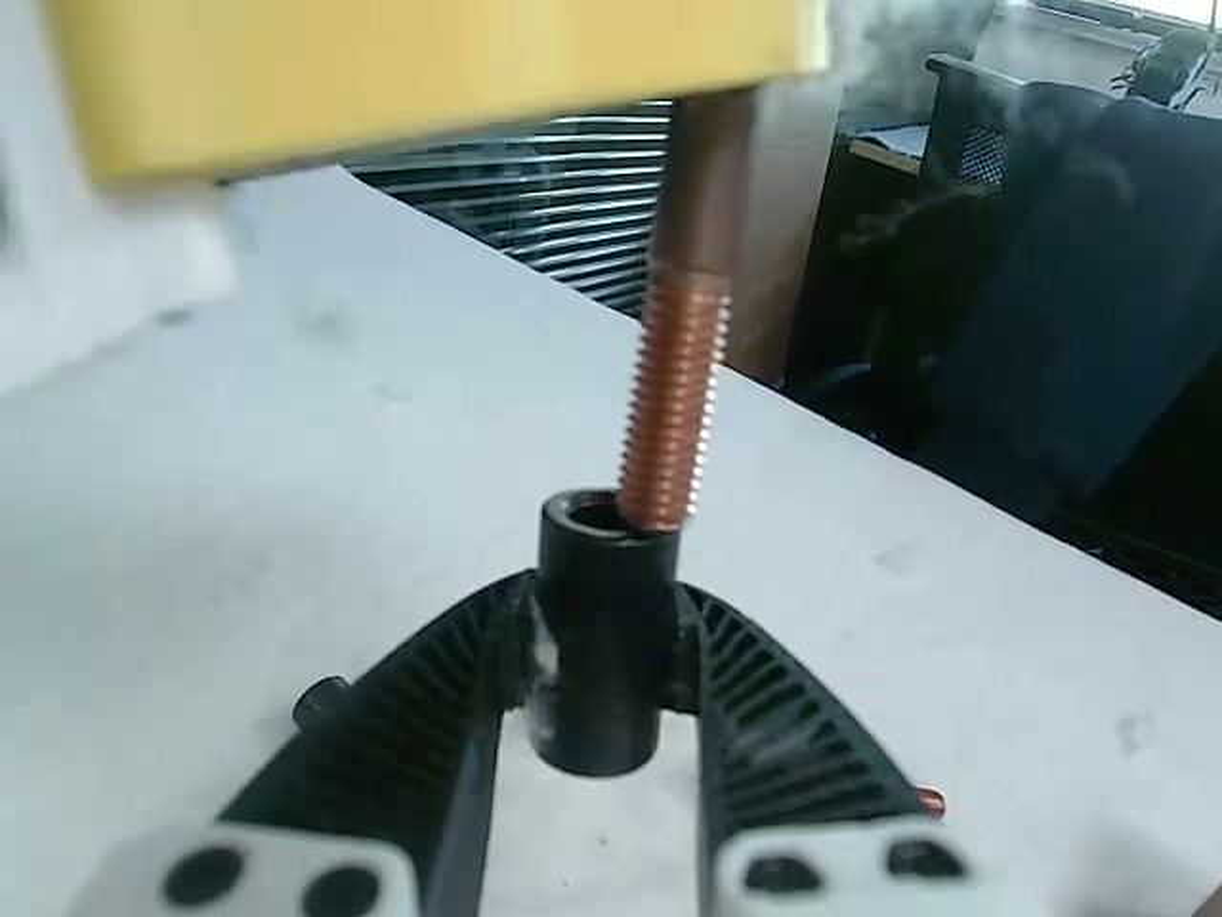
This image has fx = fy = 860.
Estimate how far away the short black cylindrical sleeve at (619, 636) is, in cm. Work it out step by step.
True size ≈ 2.1 cm
Edges: (532, 625), (678, 644)
Size in the image = sqrt((678 - 532)^2 + (644 - 625)^2) = 147 px
Distance = focal length * true size / size in the image = 860 * 2.1 / 147 = 12.3 cm
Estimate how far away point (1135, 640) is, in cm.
36.8
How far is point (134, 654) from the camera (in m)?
0.26
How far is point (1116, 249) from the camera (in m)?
0.42
